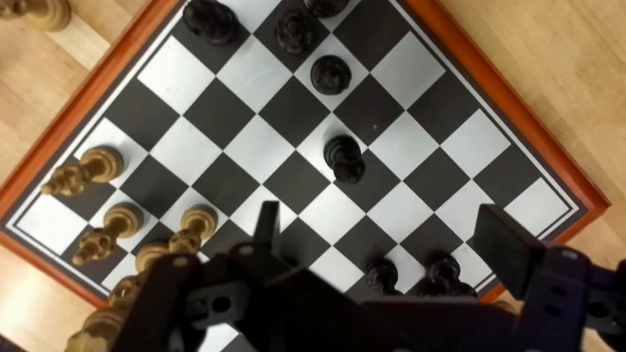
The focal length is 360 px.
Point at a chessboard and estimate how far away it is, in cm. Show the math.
Pixel: (218, 121)
Edge pixels: (29, 154), (559, 146)
Span in pixels = sqrt((559 - 29)^2 + (154 - 146)^2) = 530 px
Physical span: about 41.7 cm
Distance = focal length * physical span / span in pixels = 360 * 41.7 / 530 = 28.3 cm
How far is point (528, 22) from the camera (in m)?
0.27
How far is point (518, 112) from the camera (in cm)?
27.7
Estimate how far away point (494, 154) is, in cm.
28.3
